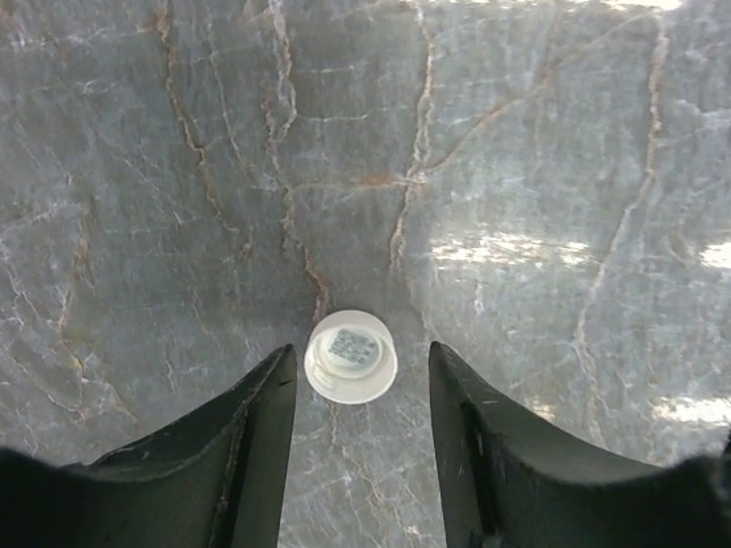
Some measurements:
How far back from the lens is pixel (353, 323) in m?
0.173m
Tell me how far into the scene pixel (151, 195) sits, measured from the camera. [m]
0.160m
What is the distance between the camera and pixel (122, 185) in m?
0.158m
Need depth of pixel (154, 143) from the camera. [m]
0.154m
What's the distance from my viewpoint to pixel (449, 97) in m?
0.152m
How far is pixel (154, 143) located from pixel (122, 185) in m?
0.017m
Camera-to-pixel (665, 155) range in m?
0.161m
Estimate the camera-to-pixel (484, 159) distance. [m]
0.159m
